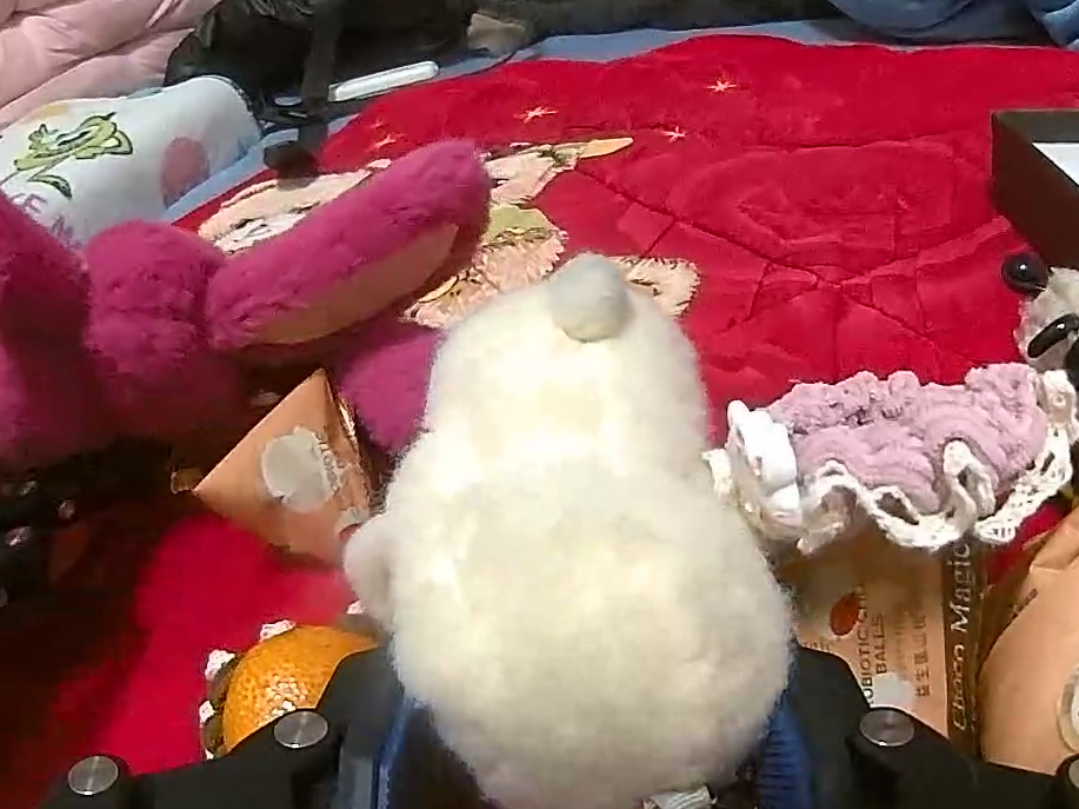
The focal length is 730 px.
Q1. If the white plush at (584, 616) is dragged toward the magenta plush rabbit, which side of the white plush trails, right or left?
A. left B. right
A1. B. right

Q2. Always grabbing the rightmost remaining item in view, which of the magenta plush rabbit or the white plush gets picked second?
A. the magenta plush rabbit B. the white plush
A2. A. the magenta plush rabbit

Q3. If you index the photo as a matrix with rows counted from the top, does the white plush sit in an earlier row than the magenta plush rabbit?
A. yes B. no
A3. B. no

